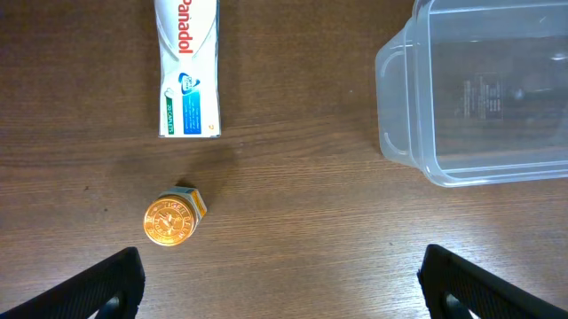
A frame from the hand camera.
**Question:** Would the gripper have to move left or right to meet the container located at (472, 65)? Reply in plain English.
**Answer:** Relative to the end effector, the container located at (472, 65) falls on the right.

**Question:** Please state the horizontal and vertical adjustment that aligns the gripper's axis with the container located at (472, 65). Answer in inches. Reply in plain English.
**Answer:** The sideways and vertical offset from the gripper's axis to the container located at (472, 65) is 7.5 inches to the right and 1.2 inches up.

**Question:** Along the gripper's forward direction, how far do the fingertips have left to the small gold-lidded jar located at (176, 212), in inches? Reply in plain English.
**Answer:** For the fingertips to be even with the small gold-lidded jar located at (176, 212), the arm must advance 4.3 inches.

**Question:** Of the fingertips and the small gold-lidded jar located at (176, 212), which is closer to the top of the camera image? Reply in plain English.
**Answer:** The small gold-lidded jar located at (176, 212) is nearer the top of the camera image than the fingertips.

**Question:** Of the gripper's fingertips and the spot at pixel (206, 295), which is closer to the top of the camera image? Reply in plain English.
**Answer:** The gripper's fingertips are nearer the top of the camera image than the spot at pixel (206, 295).

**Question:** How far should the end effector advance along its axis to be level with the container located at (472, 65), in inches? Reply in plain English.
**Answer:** Moving straight along its axis, the tool tip reaches the level of the container located at (472, 65) after 9.1 inches.

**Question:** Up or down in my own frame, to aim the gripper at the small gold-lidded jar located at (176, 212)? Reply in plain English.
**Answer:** In the gripper frame, pointing straight at the small gold-lidded jar located at (176, 212) requires the gripper to move down.

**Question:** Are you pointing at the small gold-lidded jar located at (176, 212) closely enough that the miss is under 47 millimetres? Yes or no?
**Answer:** no

